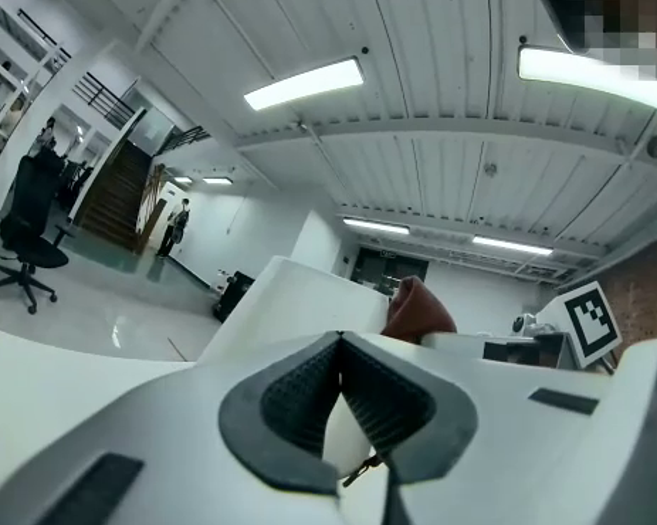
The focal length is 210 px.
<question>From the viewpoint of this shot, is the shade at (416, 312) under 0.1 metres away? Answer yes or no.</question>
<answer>no</answer>
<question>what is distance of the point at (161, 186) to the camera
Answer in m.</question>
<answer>4.327 metres from the camera.</answer>
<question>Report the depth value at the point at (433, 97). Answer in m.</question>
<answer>1.392 metres from the camera.</answer>
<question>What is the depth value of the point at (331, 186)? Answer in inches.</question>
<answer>It's 143.0 inches away.</answer>
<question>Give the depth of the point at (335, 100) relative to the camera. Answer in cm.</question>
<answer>Somewhere near 181.3 centimetres.</answer>
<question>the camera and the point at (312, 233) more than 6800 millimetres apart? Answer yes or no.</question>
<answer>no</answer>
